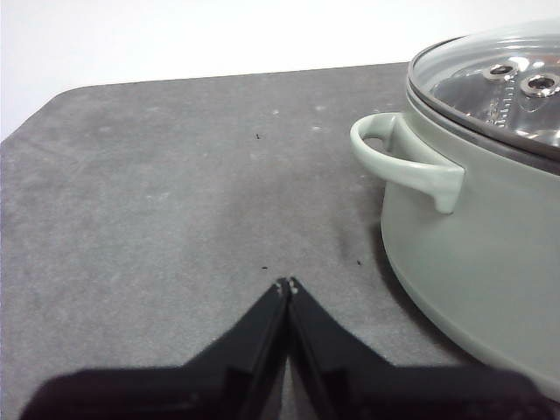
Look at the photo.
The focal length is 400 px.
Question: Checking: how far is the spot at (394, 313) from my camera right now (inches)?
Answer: It's about 10.5 in away.

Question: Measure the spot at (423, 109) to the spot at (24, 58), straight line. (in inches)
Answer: It comes to 29.6 in.

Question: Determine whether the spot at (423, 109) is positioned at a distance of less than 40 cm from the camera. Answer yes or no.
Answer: yes

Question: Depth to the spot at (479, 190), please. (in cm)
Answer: It's about 17.4 cm away.

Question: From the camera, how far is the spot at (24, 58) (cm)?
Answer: It's 69.4 cm away.

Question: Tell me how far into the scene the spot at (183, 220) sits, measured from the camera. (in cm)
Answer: I'd say 36.6 cm.

